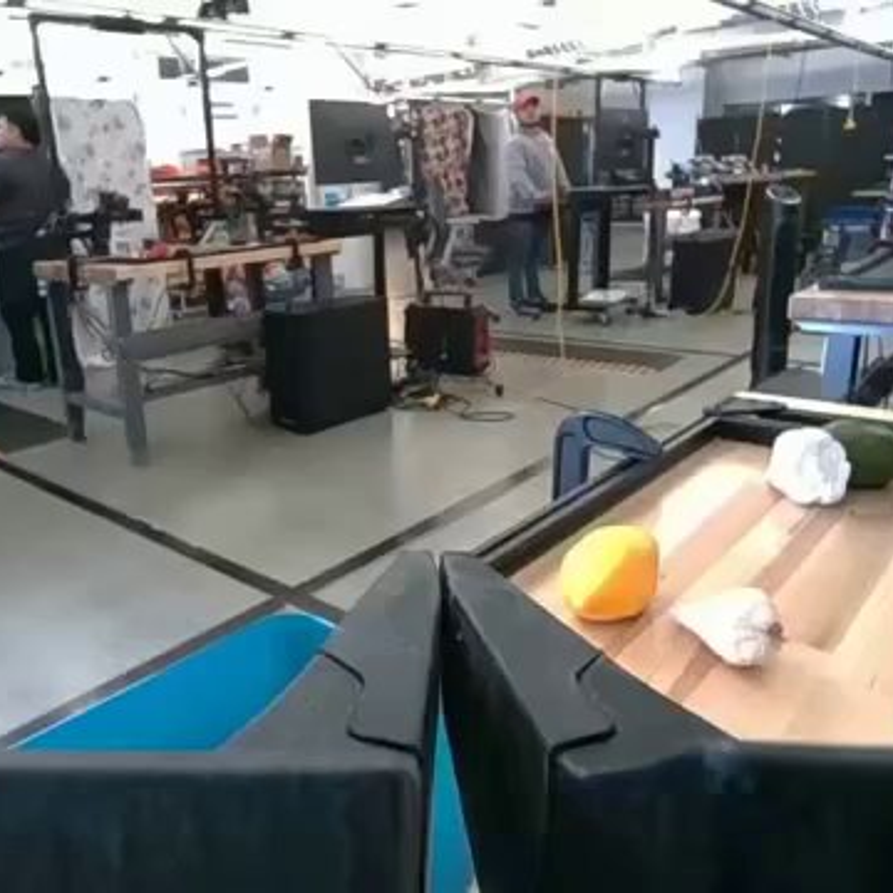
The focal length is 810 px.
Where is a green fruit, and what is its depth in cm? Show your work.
Pixel: (874, 447)
Endpoints: (860, 423), (887, 482)
Apparent span = √((887 - 860)² + (482 - 423)²) = 65 px
Actual span ≈ 4.9 cm
Depth = focal length · actual span / apparent span = 810 · 4.9 / 65 = 61.1 cm
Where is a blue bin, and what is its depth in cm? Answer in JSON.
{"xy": [241, 670], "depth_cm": 33.9}
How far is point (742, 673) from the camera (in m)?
0.411
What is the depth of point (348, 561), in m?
2.568
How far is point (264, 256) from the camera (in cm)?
362.9
